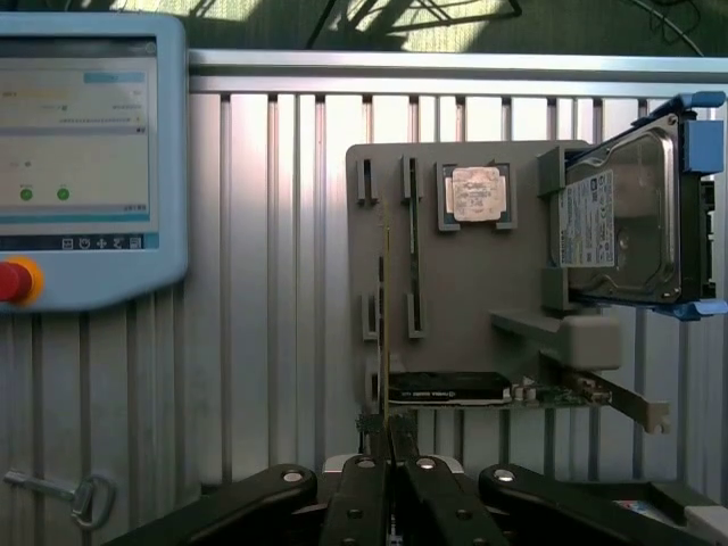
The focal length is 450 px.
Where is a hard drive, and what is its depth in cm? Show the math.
Location: (633, 245)
Opposite edges: (620, 135), (635, 303)
Apparent span = √((635 - 620)² + (303 - 135)²) = 169 px
Actual span ≈ 10.5 cm
Distance from the camera = focal length · actual span / apparent span = 450 · 10.5 / 169 = 28.0 cm
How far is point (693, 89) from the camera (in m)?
0.386
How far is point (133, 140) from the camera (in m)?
0.341
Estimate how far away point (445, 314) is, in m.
0.372
